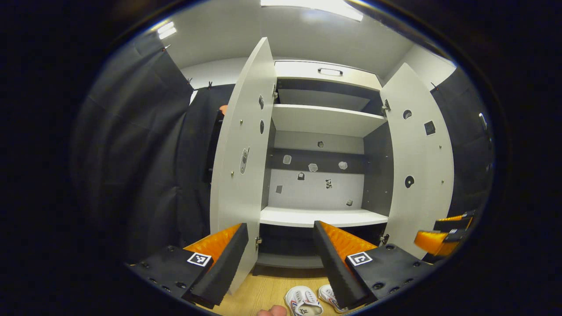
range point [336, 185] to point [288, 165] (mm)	271
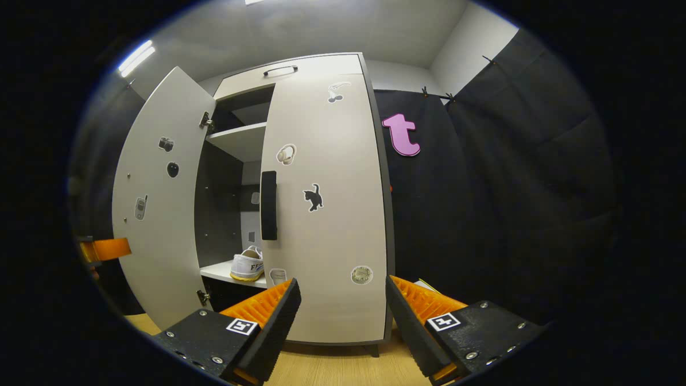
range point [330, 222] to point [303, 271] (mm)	135
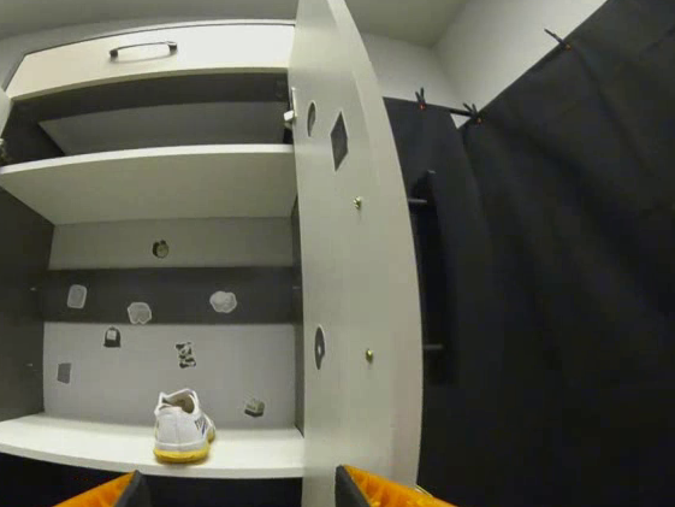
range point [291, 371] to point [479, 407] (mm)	500
